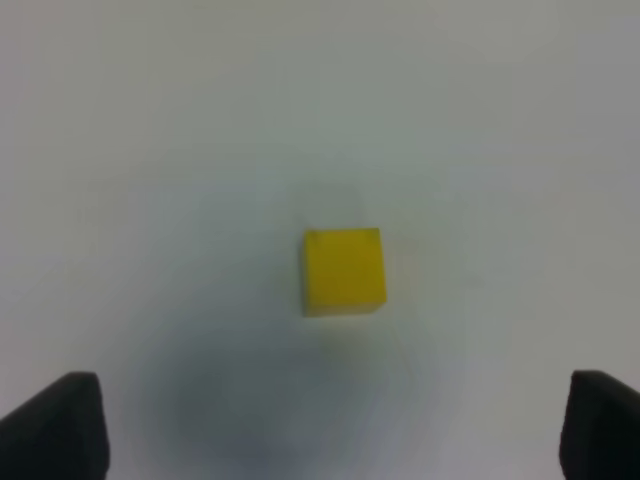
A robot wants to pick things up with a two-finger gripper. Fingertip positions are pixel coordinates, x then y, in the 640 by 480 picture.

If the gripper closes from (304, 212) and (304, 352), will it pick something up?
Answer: Yes

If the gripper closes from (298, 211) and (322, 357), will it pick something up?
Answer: Yes

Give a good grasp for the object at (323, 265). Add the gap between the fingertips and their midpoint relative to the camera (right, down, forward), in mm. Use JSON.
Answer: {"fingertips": [[282, 280], [393, 276]], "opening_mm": 62, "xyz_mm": [11, 23, 336]}

